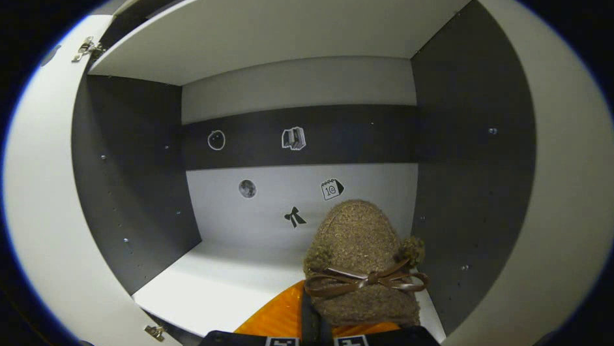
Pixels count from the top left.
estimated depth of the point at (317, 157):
14.8 inches
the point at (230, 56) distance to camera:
11.5 inches
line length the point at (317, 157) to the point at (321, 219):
5.4 inches
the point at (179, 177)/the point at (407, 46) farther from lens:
the point at (179, 177)
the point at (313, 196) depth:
15.3 inches
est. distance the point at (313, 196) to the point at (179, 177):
11.8 inches
